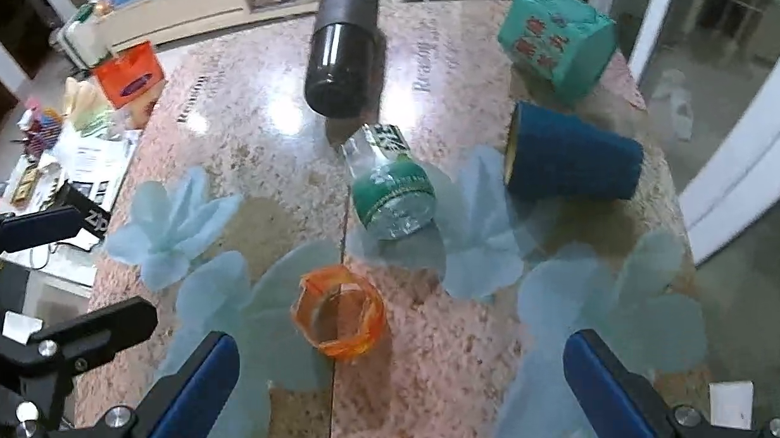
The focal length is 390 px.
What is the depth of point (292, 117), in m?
0.415
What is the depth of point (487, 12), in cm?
46.2
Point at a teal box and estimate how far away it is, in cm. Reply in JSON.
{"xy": [553, 33], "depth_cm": 31.4}
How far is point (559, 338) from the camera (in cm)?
28.0
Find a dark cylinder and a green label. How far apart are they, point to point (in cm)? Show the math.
Dark cylinder: at (342, 50), depth ≈ 36.1 cm
Green label: at (398, 179), depth ≈ 28.6 cm
Difference in the image plane ≈ 15.2 cm
Depth difference = 36.1 - 28.6 = 7.5 cm
Straight-line distance = √(difference in the image plane² + depth difference²) = √(15.2² + 7.5²) = 16.9 cm
